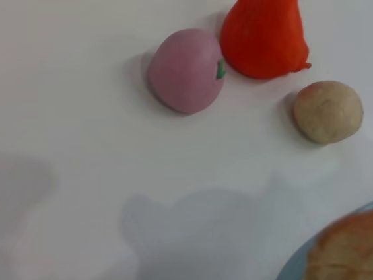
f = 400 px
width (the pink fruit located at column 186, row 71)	61 millimetres
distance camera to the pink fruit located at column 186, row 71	304 millimetres
